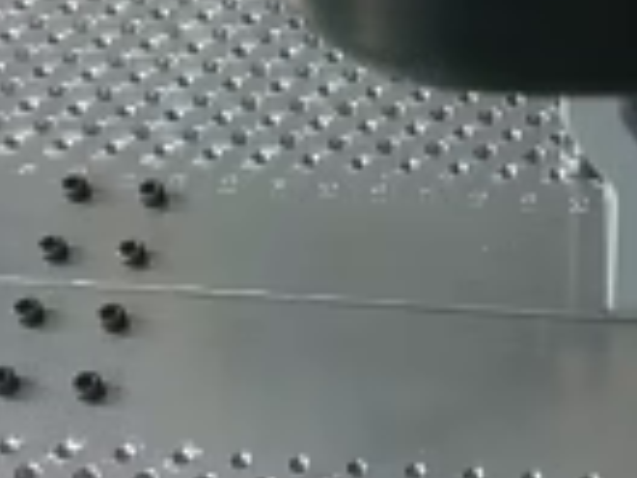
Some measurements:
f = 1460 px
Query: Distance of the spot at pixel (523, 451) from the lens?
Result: about 50.2 cm
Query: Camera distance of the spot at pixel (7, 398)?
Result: about 54.1 cm
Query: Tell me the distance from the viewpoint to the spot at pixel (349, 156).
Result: about 59.8 cm
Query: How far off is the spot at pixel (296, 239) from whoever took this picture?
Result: about 57.3 cm
